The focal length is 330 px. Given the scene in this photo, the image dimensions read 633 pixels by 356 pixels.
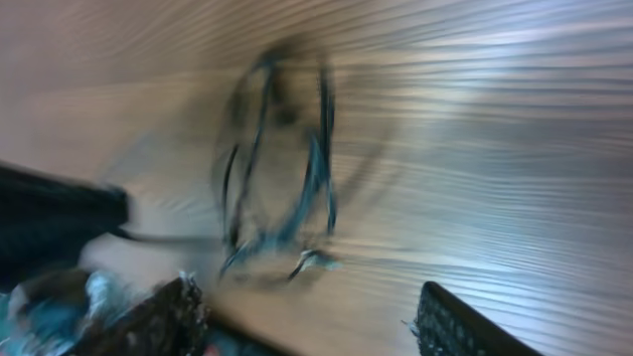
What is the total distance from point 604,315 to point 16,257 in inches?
13.28

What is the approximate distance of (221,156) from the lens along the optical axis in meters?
0.384

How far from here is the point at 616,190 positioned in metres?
0.190

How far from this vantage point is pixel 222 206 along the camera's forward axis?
417mm

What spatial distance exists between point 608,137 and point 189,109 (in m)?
0.382

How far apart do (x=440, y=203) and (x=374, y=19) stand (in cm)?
14.5

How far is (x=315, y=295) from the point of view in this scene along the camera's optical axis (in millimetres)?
373

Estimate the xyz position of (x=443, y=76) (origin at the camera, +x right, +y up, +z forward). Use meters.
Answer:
(0.086, 0.069, 0.221)

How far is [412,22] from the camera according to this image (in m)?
0.221

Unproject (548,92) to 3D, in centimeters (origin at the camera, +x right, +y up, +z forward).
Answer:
(13.7, 5.1, 19.2)

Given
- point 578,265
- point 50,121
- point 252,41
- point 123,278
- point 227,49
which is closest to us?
point 578,265

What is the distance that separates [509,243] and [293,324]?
28.5 cm

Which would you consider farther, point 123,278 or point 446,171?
point 123,278

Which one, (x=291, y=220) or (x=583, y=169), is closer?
(x=583, y=169)

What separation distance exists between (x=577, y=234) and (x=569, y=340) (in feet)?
0.277

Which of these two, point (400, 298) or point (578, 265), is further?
point (400, 298)

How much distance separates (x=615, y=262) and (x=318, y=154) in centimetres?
22.2

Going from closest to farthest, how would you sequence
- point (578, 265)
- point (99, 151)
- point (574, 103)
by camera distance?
point (574, 103) → point (578, 265) → point (99, 151)

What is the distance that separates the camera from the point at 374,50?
0.793 ft

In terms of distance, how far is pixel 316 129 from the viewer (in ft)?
0.967

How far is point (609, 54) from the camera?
173 mm

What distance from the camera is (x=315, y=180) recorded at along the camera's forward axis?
1.035 ft

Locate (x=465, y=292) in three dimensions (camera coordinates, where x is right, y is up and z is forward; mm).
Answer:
(121, -93, 266)
